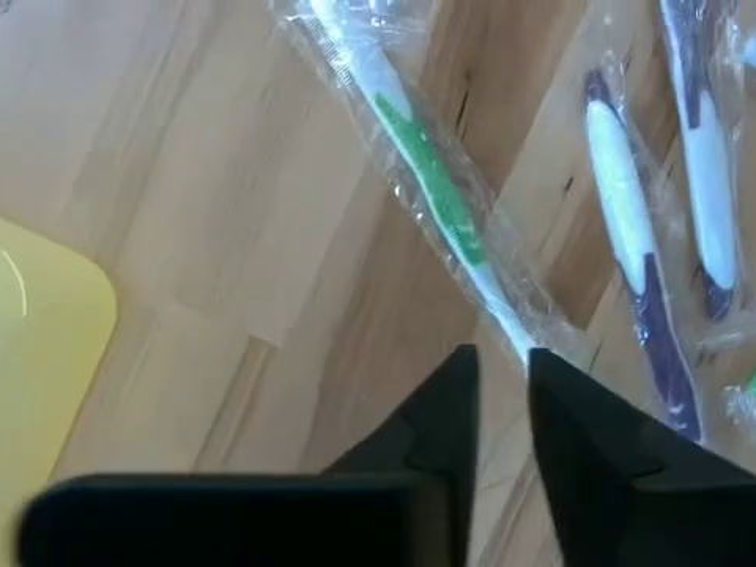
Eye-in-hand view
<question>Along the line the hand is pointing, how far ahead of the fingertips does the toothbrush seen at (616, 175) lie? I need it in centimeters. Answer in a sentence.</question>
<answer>The fingertips would draw level with the toothbrush seen at (616, 175) after a forward move of 5.9 centimeters.</answer>
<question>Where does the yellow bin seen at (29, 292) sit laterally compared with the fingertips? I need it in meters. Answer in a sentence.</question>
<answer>With respect to the gripper tips, the lateral displacement of the yellow bin seen at (29, 292) is 0.143 meters to the left.</answer>
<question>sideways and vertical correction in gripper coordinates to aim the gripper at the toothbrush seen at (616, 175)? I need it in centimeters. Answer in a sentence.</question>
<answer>To center the toothbrush seen at (616, 175) on the tool axis, the gripper moves 3.9 centimeters to the right and 3.5 centimeters up.</answer>
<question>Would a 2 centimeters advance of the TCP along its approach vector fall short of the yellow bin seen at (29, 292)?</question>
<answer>Yes</answer>
